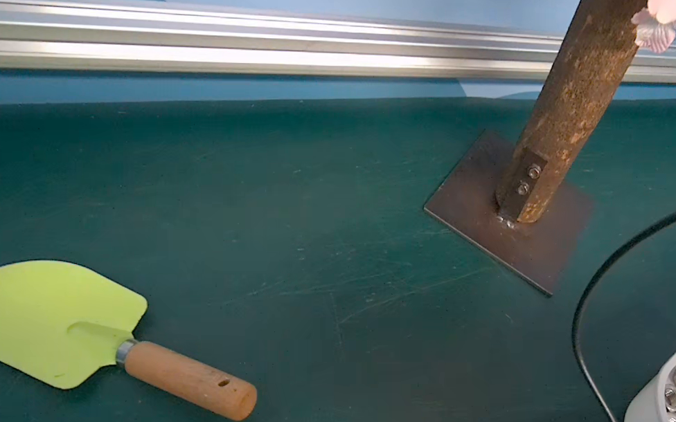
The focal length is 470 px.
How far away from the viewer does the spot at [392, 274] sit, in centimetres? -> 38
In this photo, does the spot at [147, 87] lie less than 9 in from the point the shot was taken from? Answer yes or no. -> no
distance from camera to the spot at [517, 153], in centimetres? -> 39
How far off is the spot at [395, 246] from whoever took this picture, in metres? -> 0.40
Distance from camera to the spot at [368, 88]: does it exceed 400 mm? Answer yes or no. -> yes
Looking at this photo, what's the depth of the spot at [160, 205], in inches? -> 16
